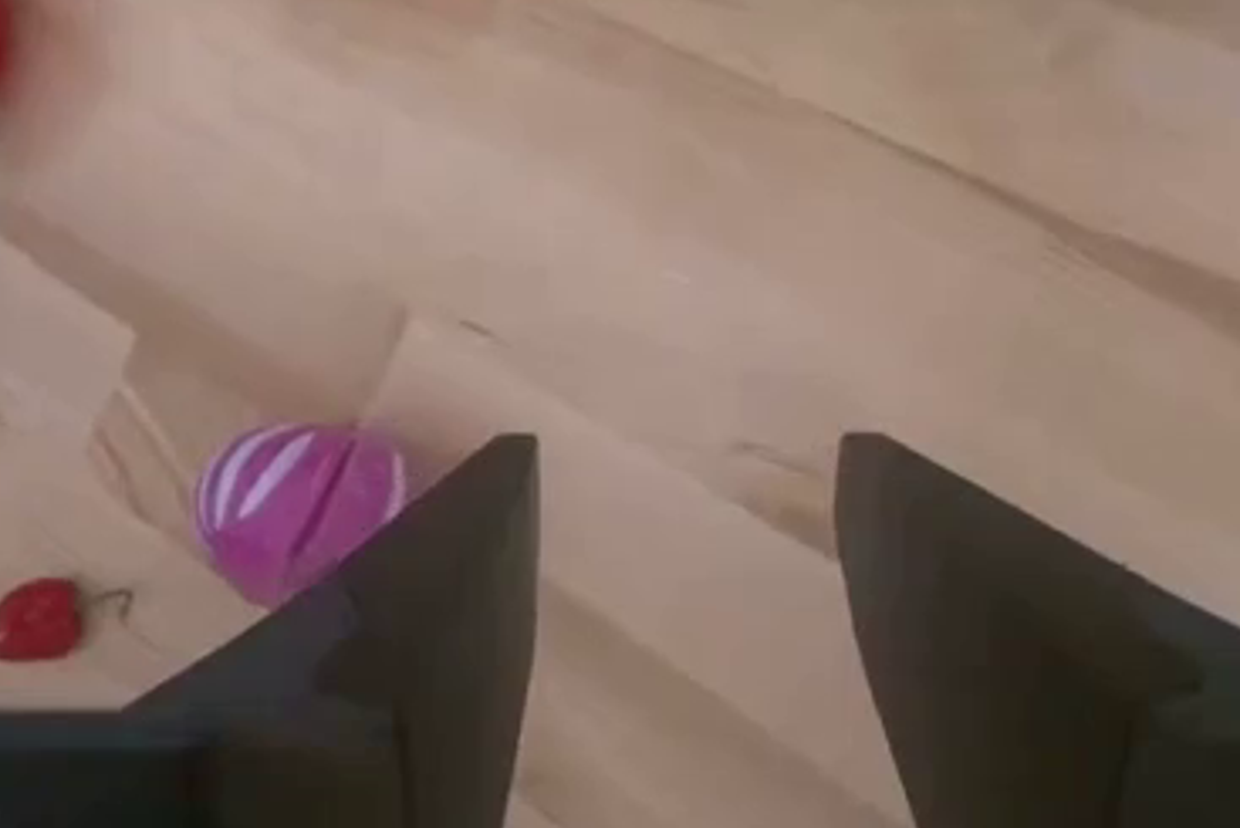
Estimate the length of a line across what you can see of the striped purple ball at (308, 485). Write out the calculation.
True size ≈ 4.8 cm
Endpoints: (210, 557), (380, 433)
Apparent size = √((380 − 210)² + (557 − 433)²) = 210 px
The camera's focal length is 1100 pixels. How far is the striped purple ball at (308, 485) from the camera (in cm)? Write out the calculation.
Distance from the camera = focal length × true size ÷ apparent size = 1100 × 4.8 ÷ 210 = 25.1 cm
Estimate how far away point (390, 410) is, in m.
0.291
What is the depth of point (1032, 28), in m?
0.244
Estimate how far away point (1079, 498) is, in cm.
23.3
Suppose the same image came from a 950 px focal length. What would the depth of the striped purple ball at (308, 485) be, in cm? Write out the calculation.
Distance from the camera = focal length × true size ÷ apparent size = 950 × 4.8 ÷ 210 = 21.7 cm
